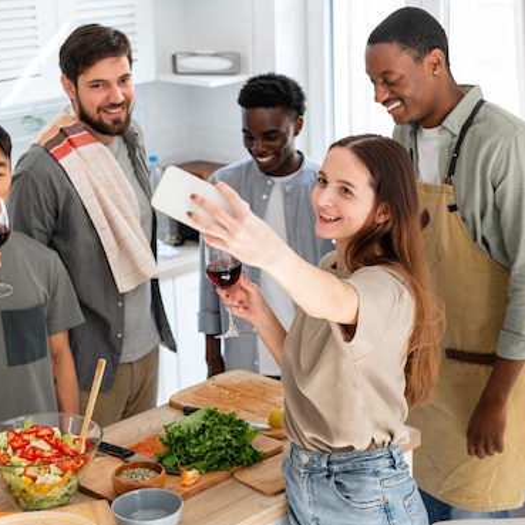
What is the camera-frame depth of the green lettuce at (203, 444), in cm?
220.5
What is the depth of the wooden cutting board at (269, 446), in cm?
214.5
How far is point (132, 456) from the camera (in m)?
2.248
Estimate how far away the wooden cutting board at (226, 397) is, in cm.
254.5
